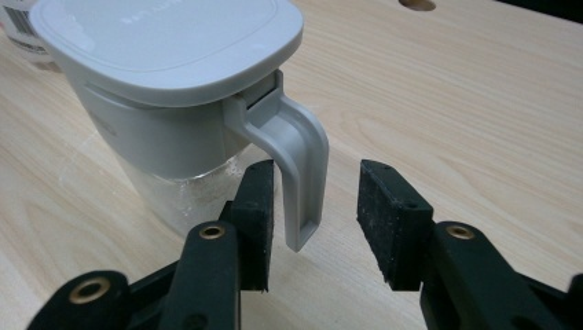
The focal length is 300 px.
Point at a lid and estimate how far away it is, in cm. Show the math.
Location: (175, 51)
Endpoints: (59, 52), (292, 52)
Apparent size = 292 - 59 = 233 px
Real size ≈ 6.8 cm
Distance = focal length × real size / apparent size = 300 × 6.8 / 233 = 8.8 cm
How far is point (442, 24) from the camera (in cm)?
36.0
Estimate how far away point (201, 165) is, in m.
0.12
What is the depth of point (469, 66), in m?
0.30
